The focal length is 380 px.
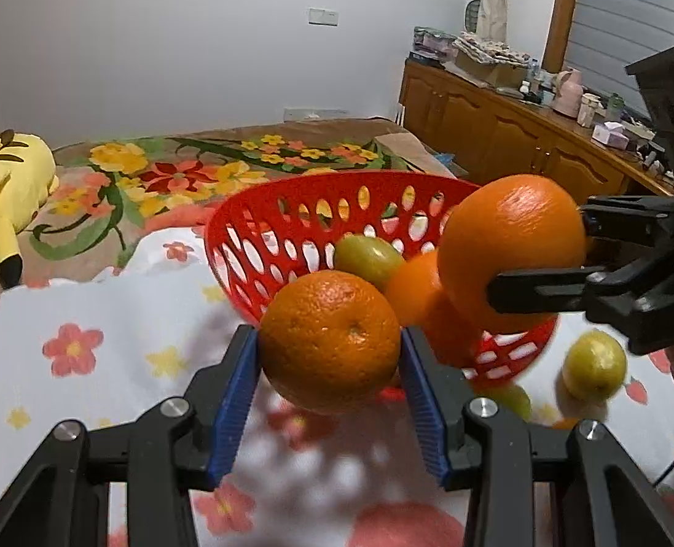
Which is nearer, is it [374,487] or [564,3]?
[374,487]

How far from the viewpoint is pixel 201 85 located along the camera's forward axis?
1.712m

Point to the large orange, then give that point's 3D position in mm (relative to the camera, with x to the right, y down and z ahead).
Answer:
(512, 241), at (75, -12, 150)

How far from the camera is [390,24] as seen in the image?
186.4 cm

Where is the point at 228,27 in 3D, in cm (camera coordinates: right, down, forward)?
(-55.4, -122.9, 156.0)

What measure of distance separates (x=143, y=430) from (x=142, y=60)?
6.583 ft

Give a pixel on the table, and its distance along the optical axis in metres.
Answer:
(90, 395), 0.212 metres

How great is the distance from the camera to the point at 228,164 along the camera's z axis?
3.608 ft

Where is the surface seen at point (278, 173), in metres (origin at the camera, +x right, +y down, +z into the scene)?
(-0.176, -0.299, 1.101)

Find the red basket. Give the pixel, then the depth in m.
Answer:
[275, 210], 0.296 m

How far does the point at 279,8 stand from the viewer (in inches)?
62.68

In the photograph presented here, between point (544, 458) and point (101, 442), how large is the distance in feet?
0.315

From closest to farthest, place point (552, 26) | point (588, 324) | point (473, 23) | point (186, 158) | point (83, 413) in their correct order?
point (83, 413), point (588, 324), point (186, 158), point (552, 26), point (473, 23)

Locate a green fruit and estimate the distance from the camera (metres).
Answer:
[367,258], 0.293 metres

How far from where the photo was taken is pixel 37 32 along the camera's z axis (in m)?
1.099

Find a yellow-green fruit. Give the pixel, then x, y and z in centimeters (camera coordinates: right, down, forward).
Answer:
[595, 373], at (19.7, 8.2, 23.5)

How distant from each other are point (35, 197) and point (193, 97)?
1.299m

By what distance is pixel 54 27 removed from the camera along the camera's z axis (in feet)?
3.713

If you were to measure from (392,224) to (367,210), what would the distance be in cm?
2.9

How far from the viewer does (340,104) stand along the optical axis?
211.8cm

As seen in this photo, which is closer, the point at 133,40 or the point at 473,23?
the point at 133,40

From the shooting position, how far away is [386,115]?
2.284 metres
